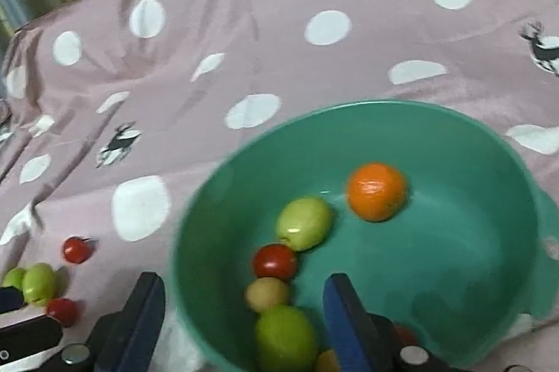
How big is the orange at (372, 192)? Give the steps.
Actual size ~ 4.6 cm
Edges: (345, 192), (408, 192)
Size in the image = 408 - 345 = 63 px
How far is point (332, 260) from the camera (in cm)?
26.0
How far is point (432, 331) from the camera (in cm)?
19.4
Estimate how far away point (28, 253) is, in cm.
38.9
